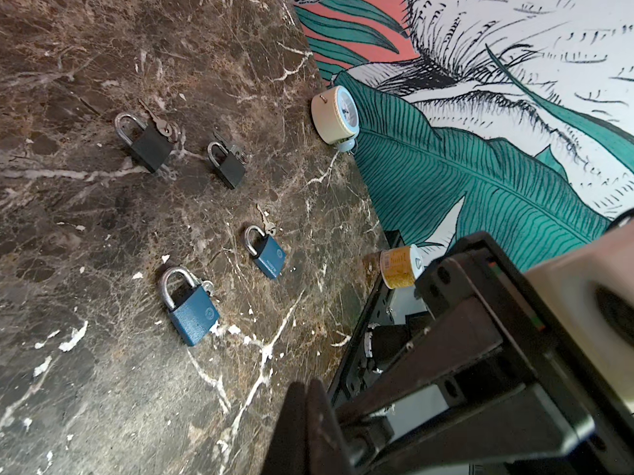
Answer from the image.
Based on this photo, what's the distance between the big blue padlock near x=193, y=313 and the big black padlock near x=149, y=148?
14.2 cm

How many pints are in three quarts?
Six pints

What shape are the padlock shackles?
Curved, like a U

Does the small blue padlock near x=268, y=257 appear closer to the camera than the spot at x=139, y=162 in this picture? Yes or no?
no

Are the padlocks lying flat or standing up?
The padlocks are lying flat.

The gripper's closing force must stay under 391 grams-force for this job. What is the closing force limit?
391 grams-force

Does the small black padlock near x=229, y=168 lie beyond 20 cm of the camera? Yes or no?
yes

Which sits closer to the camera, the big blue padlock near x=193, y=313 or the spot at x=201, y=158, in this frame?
the big blue padlock near x=193, y=313

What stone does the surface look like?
Marble

